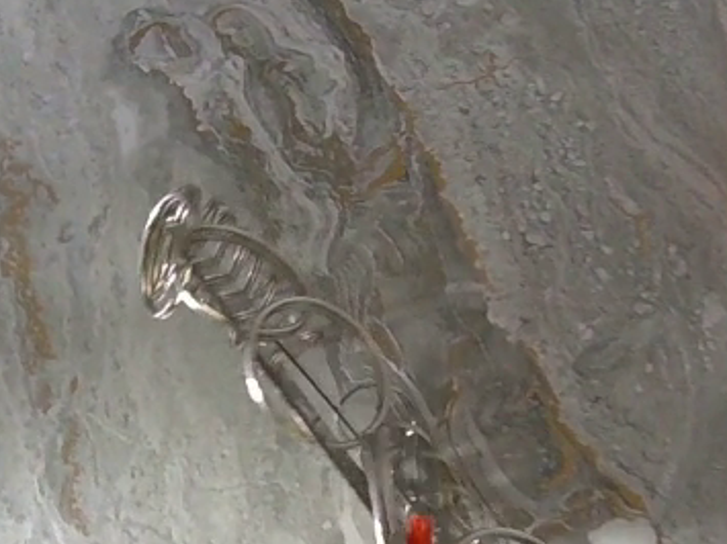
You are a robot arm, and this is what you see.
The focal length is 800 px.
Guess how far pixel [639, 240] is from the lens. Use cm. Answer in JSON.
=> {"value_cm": 24.2}
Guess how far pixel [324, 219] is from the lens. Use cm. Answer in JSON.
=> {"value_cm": 25.0}
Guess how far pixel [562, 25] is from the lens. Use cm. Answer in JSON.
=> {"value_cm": 25.5}
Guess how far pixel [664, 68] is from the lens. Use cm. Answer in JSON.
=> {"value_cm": 25.1}
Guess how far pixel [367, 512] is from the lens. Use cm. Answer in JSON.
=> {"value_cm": 23.3}
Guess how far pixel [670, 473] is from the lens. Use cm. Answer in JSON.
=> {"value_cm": 22.9}
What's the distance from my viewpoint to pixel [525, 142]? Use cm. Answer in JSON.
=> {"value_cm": 25.0}
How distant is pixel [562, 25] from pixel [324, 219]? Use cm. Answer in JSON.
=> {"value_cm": 9.6}
